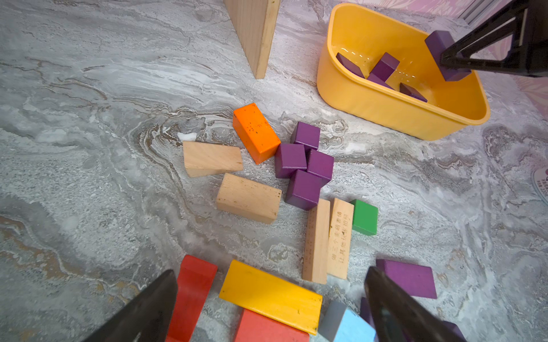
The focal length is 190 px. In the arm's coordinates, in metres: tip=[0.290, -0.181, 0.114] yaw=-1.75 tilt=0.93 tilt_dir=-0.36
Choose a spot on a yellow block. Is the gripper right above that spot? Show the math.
Yellow block: at (257, 291)
Where the gripper would land: (249, 271)
Gap right in the image ≈ 0.009 m
Gap up in the image ≈ -0.015 m
Image right, in the arm's axes = (cos(yaw), sin(yaw)) = (cos(-1.75), sin(-1.75)) = (-0.178, -0.984)
Image up, in the arm's axes = (-sin(yaw), cos(yaw)) = (0.984, -0.178)
Move = gap right · image right + gap up · image up = 0.009 · (-0.178, -0.984) + (-0.015) · (0.984, -0.178) = (-0.016, -0.006) m
Goal = tip + move = (0.290, -0.181) + (-0.016, -0.006) = (0.274, -0.187) m
Length of the move = √((-0.016)² + (-0.006)²) = 0.017 m
Lined up (within 0.02 m)? 0.017 < 0.02, so yes
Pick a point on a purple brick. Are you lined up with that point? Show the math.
Purple brick: at (413, 277)
Where the gripper would land: (249, 271)
Gap right in the image ≈ 0.178 m
Gap up in the image ≈ -0.005 m
Image right, in the arm's axes = (cos(yaw), sin(yaw)) = (cos(-1.75), sin(-1.75)) = (-0.178, -0.984)
Image up, in the arm's axes = (-sin(yaw), cos(yaw)) = (0.984, -0.178)
Move = gap right · image right + gap up · image up = 0.178 · (-0.178, -0.984) + (-0.005) · (0.984, -0.178) = (-0.037, -0.174) m
Goal = tip + move = (0.290, -0.181) + (-0.037, -0.174) = (0.253, -0.355) m
Length of the move = √((-0.037)² + (-0.174)²) = 0.178 m
Lined up (within 0.02 m)? 0.178 ≥ 0.02, so no
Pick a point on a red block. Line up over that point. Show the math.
Red block: at (197, 274)
Where the gripper would land: (249, 271)
Gap right in the image ≈ -0.042 m
Gap up in the image ≈ -0.002 m
Image right, in the arm's axes = (cos(yaw), sin(yaw)) = (cos(-1.75), sin(-1.75)) = (-0.178, -0.984)
Image up, in the arm's axes = (-sin(yaw), cos(yaw)) = (0.984, -0.178)
Move = gap right · image right + gap up · image up = -0.042 · (-0.178, -0.984) + (-0.002) · (0.984, -0.178) = (0.006, 0.042) m
Goal = tip + move = (0.290, -0.181) + (0.006, 0.042) = (0.296, -0.139) m
Length of the move = √(0.006² + 0.042²) = 0.042 m
Lined up before moving (within 0.02 m)? 0.042 ≥ 0.02, so no
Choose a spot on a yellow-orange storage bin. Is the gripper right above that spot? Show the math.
Yellow-orange storage bin: at (364, 34)
Where the gripper would land: (249, 271)
Gap right in the image ≈ 0.176 m
Gap up in the image ≈ 0.338 m
Image right, in the arm's axes = (cos(yaw), sin(yaw)) = (cos(-1.75), sin(-1.75)) = (-0.178, -0.984)
Image up, in the arm's axes = (-sin(yaw), cos(yaw)) = (0.984, -0.178)
Move = gap right · image right + gap up · image up = 0.176 · (-0.178, -0.984) + 0.338 · (0.984, -0.178) = (0.301, -0.233) m
Goal = tip + move = (0.290, -0.181) + (0.301, -0.233) = (0.591, -0.414) m
Length of the move = √(0.301² + (-0.233)²) = 0.381 m
Lined up (within 0.02 m)? 0.381 ≥ 0.02, so no
